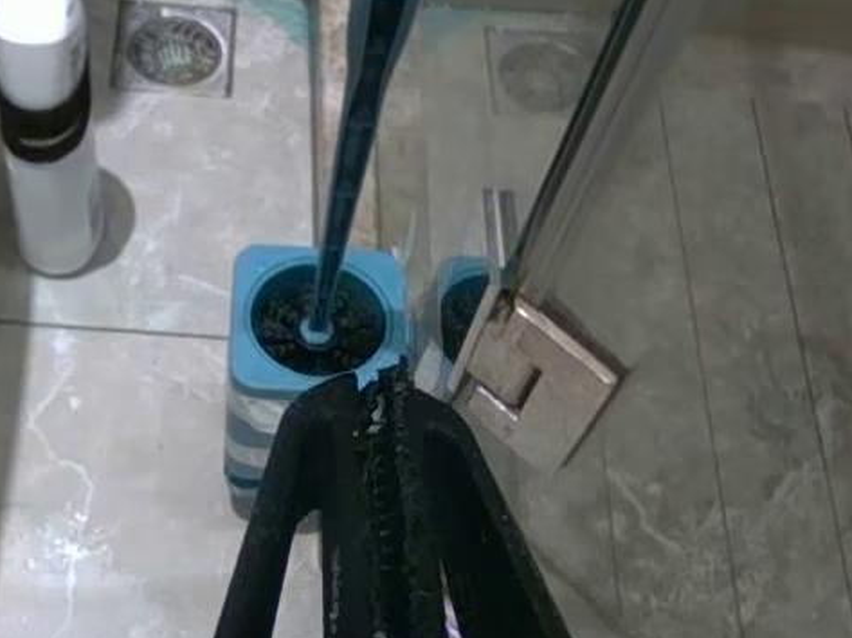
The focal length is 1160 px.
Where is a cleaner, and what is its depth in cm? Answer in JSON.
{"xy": [38, 24], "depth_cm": 65.4}
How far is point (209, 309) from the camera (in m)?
0.838
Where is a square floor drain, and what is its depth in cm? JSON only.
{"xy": [173, 36], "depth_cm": 94.9}
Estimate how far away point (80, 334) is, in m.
0.823
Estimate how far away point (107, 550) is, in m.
0.755
